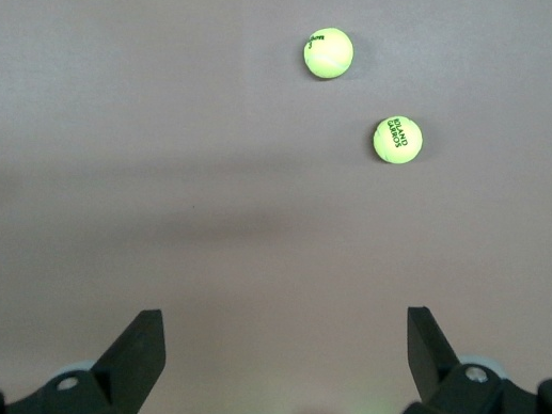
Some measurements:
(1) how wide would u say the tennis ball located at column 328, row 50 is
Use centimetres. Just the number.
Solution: 6.5
